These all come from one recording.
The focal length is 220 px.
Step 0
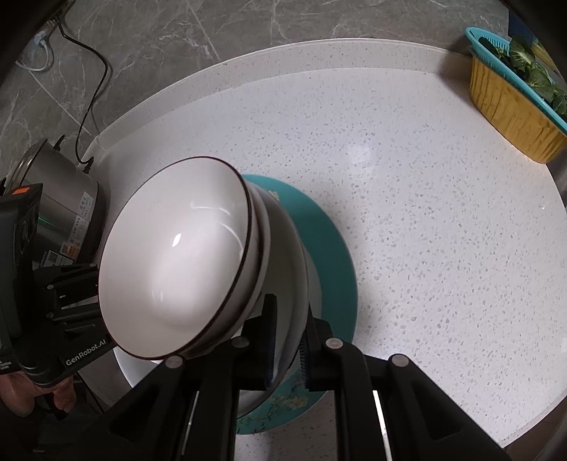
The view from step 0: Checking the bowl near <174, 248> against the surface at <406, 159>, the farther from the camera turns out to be the surface at <406, 159>.
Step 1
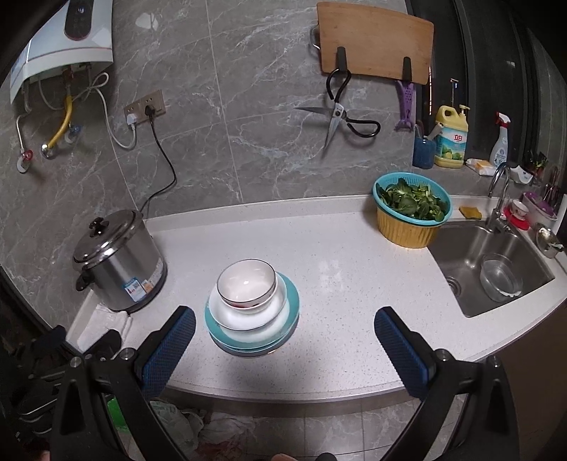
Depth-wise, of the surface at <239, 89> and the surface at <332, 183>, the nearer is the surface at <239, 89>.
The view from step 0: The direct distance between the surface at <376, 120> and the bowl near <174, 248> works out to ten inches.
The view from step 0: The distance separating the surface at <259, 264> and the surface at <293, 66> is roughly fifteen inches.
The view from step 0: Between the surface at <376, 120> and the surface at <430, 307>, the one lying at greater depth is the surface at <376, 120>.
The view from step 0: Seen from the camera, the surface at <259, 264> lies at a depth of four inches.
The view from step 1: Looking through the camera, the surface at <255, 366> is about fourteen inches away.
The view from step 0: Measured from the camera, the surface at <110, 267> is five inches away.
